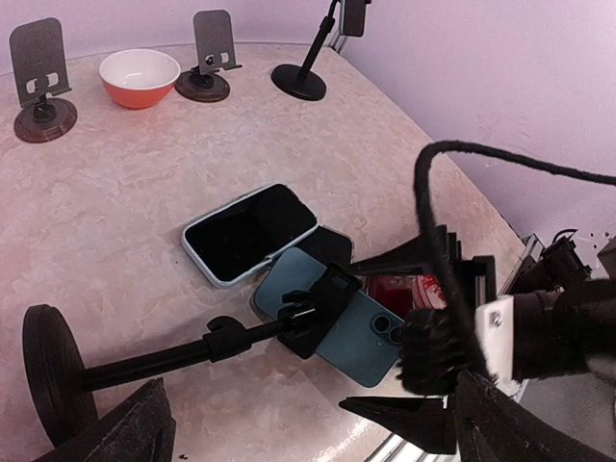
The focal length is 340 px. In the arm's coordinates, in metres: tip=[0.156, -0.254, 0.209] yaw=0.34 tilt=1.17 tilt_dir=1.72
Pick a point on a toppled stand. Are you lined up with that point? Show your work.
Toppled stand: pixel (174, 357)
Where the gripper would land if lowered straight down: (215, 436)
Offset right in the picture ≈ -0.041 m
Offset up in the picture ≈ 0.045 m
Picture right, in the arm's axes = (cos(yaw), sin(yaw)) = (cos(0.34), sin(0.34)) = (0.943, 0.333)
Picture up, in the arm's axes = (-sin(yaw), cos(yaw)) = (-0.333, 0.943)
Move = offset right × picture right + offset up × picture up = -0.041 × (0.943, 0.333) + 0.045 × (-0.333, 0.943) = (-0.054, 0.029) m
Target = tip + move = (0.156, -0.254) + (-0.054, 0.029) = (0.102, -0.225) m
Distance to move = √((-0.054)² + 0.029²) = 0.061 m
Lined up (within 0.02 m)? 0.061 ≥ 0.02, so no
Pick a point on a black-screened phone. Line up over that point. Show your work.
Black-screened phone: pixel (248, 234)
Where the gripper would land if lowered straight down: (215, 436)
Offset right in the picture ≈ 0.010 m
Offset up in the picture ≈ 0.197 m
Picture right, in the arm's axes = (cos(yaw), sin(yaw)) = (cos(0.34), sin(0.34)) = (0.943, 0.333)
Picture up, in the arm's axes = (-sin(yaw), cos(yaw)) = (-0.333, 0.943)
Move = offset right × picture right + offset up × picture up = 0.010 × (0.943, 0.333) + 0.197 × (-0.333, 0.943) = (-0.056, 0.189) m
Target = tip + move = (0.156, -0.254) + (-0.056, 0.189) = (0.100, -0.065) m
Distance to move = √((-0.056)² + 0.189²) = 0.197 m
Lined up already (within 0.02 m)? 0.197 ≥ 0.02, so no
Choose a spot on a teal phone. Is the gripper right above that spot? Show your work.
Teal phone: pixel (358, 332)
Where the gripper would land if lowered straight down: (215, 436)
Offset right in the picture ≈ 0.106 m
Offset up in the picture ≈ 0.090 m
Picture right, in the arm's axes = (cos(yaw), sin(yaw)) = (cos(0.34), sin(0.34)) = (0.943, 0.333)
Picture up, in the arm's axes = (-sin(yaw), cos(yaw)) = (-0.333, 0.943)
Move = offset right × picture right + offset up × picture up = 0.106 × (0.943, 0.333) + 0.090 × (-0.333, 0.943) = (0.070, 0.120) m
Target = tip + move = (0.156, -0.254) + (0.070, 0.120) = (0.226, -0.134) m
Distance to move = √(0.070² + 0.120²) = 0.139 m
Lined up (within 0.02 m)? 0.139 ≥ 0.02, so no
